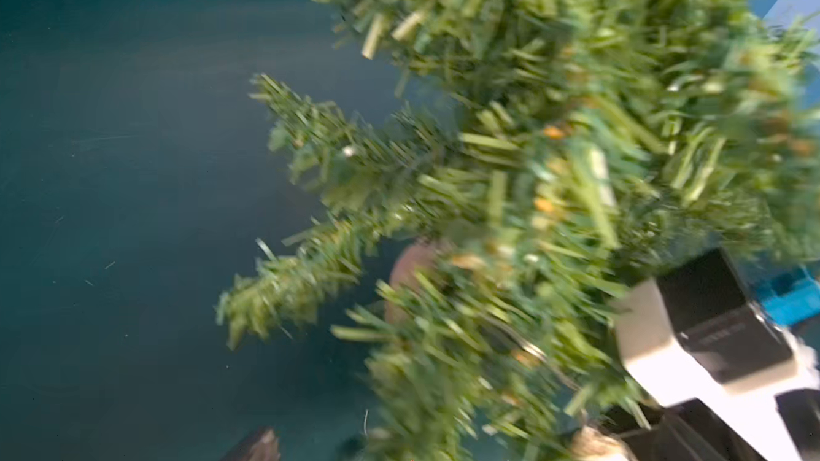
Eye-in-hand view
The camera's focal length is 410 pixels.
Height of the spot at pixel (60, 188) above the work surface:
0 mm.
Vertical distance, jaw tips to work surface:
235 mm.
